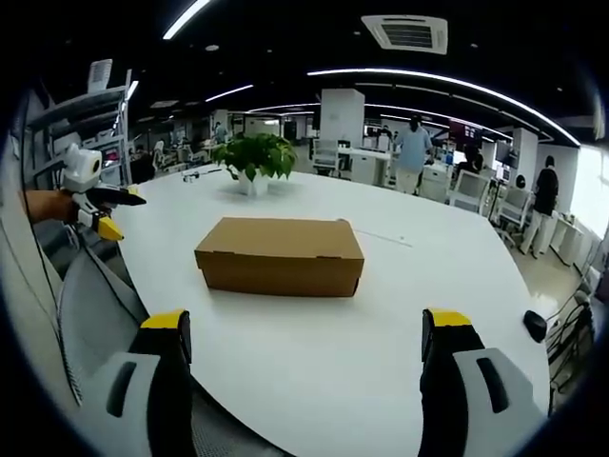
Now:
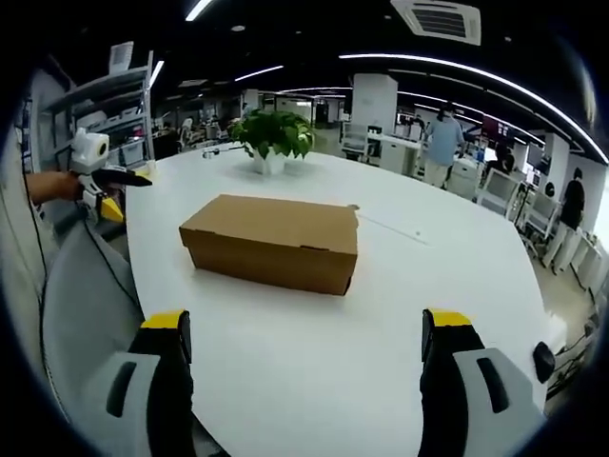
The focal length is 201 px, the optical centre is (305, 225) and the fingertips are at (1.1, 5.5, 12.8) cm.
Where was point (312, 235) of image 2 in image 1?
[319, 247]
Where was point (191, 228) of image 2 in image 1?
[209, 251]
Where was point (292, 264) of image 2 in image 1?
[305, 274]
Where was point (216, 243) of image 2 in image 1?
[234, 262]
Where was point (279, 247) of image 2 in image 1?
[296, 259]
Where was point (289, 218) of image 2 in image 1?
[297, 234]
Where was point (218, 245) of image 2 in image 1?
[235, 263]
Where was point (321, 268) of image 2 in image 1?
[332, 274]
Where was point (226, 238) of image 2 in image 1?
[246, 256]
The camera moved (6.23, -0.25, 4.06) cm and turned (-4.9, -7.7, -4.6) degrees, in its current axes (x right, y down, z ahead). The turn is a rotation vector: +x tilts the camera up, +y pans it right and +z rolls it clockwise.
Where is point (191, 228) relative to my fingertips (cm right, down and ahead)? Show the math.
Match in image 1: (209, 251)
Lens distortion: too large to triangulate
Estimated depth ≈ 29.8 cm
Right of the camera ≈ -19.0 cm
Down from the camera ≈ 0.6 cm
From the fingertips = (right, down, depth) − fingertips = (-19.0, 0.6, 29.8) − (1.1, 5.5, 12.8) = (-20.1, -4.9, 17.0) cm
Is that point where the fingertips would close? no
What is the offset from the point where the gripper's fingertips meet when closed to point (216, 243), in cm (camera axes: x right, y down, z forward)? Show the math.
Match in image 1: (234, 262)
Lens distortion: small
Without the rotation = (234, 262) rotated by (4.9, 7.7, 4.6) degrees = (262, 239)
Disparity in x = 262 − 216 = 46 px
Pixels from centre = 262 − 305 = -43 px
Depth = (focal length × move right − pixels from centre × move ahead) ÷ disparity = (201 × 6.23 − (-43) × 4.06) ÷ 46 = (1252.23 − (-174.58)) ÷ 46 = 1426.81 ÷ 46 = 31.0 cm
Right of the camera ≈ -14.7 cm
Down from the camera ≈ 3.0 cm
From the fingertips = (right, down, depth) − fingertips = (-14.7, 3.0, 31.0) − (1.1, 5.5, 12.8) = (-15.8, -2.5, 18.2) cm
Is that point where the fingertips would close? no
